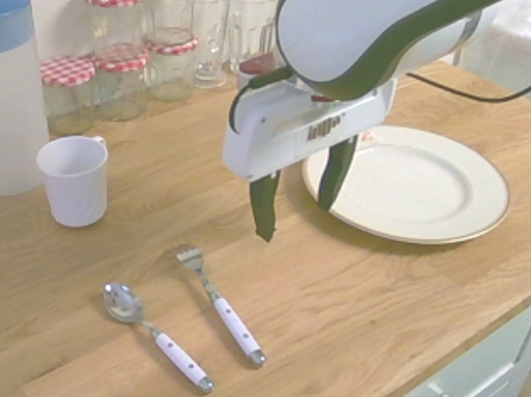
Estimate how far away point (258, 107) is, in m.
0.567
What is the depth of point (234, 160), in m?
0.593
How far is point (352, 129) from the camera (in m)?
0.658
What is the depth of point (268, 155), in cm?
60.0
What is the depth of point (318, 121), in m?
0.619
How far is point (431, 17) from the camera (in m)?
0.386
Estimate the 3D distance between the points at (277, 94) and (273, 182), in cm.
9.3
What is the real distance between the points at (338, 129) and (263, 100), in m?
0.110
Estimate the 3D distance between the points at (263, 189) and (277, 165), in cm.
3.5
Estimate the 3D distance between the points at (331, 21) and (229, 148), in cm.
19.3
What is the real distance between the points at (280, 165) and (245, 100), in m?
0.083
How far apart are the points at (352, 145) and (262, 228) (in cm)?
12.6
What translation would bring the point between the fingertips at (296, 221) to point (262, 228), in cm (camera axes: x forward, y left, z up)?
-3.1, 4.0, -0.6
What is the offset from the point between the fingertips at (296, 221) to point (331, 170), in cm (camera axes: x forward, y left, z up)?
-1.4, -3.5, 5.4
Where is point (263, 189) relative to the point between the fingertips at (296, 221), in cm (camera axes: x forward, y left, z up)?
-7.4, 4.4, 3.4
